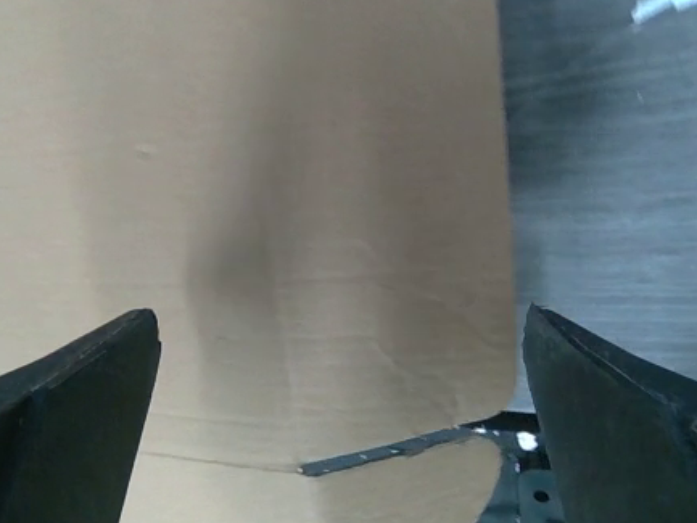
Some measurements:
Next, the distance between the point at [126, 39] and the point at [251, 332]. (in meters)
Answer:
Somewhere around 0.082 meters.
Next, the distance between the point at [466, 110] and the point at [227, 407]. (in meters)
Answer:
Somewhere around 0.100 meters.
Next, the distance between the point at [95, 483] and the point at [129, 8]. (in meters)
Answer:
Somewhere around 0.114 meters.
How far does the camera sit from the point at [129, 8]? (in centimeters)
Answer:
Somewhere near 15.8 centimeters.
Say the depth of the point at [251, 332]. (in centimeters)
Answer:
The camera is 16.4 centimeters from the point at [251, 332].
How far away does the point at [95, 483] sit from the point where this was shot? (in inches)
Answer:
Estimated at 4.5 inches.
